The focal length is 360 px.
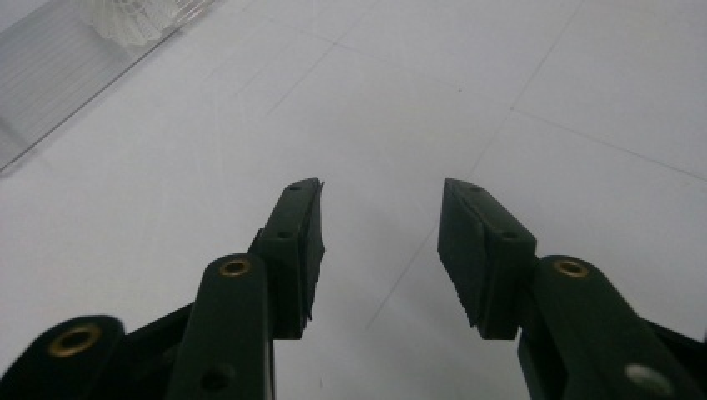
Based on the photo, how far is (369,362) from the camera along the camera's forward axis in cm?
14.5

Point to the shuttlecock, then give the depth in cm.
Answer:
[129,19], 28.9 cm

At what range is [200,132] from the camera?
0.722ft

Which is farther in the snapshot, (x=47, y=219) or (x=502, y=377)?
(x=47, y=219)

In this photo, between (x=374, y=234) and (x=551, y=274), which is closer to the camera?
(x=551, y=274)

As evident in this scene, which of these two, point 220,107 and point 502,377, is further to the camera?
point 220,107

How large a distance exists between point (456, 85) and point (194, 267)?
0.562ft

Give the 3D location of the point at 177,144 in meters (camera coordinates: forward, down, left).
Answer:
(0.218, -0.034, 0.106)

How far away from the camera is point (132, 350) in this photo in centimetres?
6.1

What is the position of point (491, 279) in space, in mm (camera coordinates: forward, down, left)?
(75, 17, -29)

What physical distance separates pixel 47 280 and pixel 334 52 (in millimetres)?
207

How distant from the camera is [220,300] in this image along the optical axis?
0.208 ft

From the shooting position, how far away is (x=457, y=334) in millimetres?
145

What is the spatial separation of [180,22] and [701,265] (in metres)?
0.344

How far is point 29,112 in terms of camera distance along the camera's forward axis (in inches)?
9.93

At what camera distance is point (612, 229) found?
0.156 metres

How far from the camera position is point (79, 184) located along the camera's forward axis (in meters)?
0.215

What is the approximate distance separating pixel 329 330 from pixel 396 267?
0.040m
